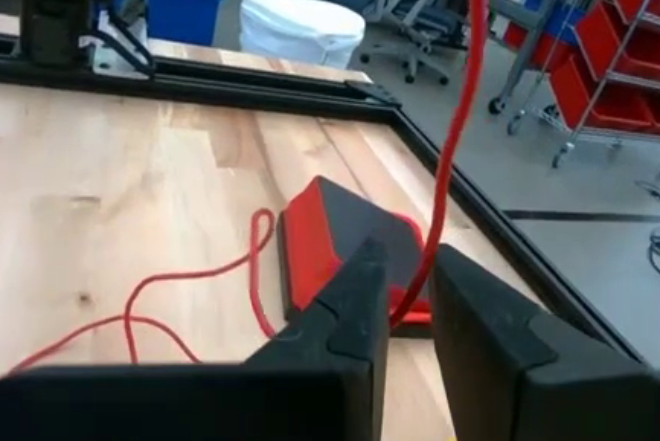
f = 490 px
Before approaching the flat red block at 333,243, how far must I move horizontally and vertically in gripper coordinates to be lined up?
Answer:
left by 29 millimetres and down by 85 millimetres
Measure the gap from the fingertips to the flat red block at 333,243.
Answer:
189 millimetres
